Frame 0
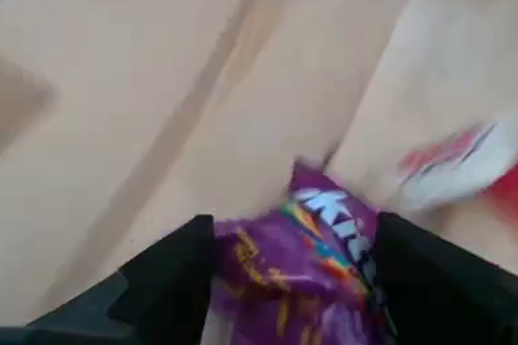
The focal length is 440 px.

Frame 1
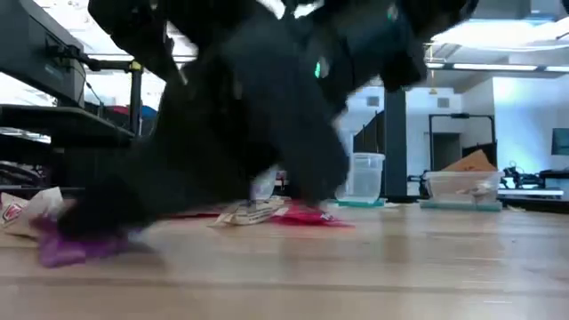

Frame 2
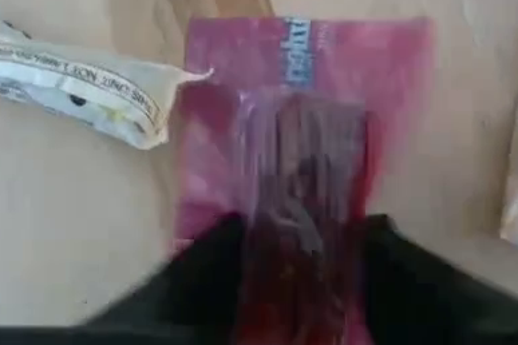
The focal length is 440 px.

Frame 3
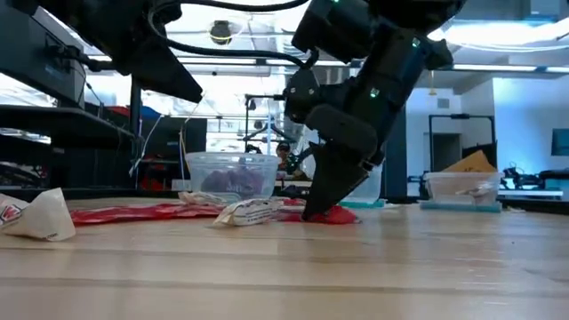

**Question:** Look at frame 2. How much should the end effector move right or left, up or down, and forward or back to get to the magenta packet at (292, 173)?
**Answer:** Left: 0.1 inches, up: 0.8 inches, back: 0.3 inches.

